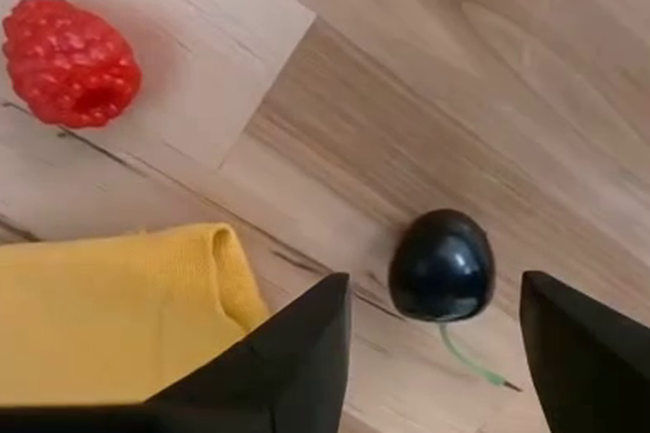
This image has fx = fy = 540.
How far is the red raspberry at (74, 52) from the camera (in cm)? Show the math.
Actual size ~ 2.2 cm
Endpoints: (24, 102), (106, 21)
Size in pixels = sqrt((106 - 24)**2 + (102 - 21)**2) = 115 px
Distance = focal length * actual size / size in pixels = 540 * 2.2 / 115 = 10.3 cm
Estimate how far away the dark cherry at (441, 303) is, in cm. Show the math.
Actual size ~ 2.3 cm
Endpoints: (398, 310), (492, 296)
Size in pixels = sqrt((492 - 398)**2 + (310 - 296)**2) = 95 px
Distance = focal length * actual size / size in pixels = 540 * 2.3 / 95 = 13.1 cm
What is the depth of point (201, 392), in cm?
6.1
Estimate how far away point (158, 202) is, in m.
0.132
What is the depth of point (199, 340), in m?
0.128
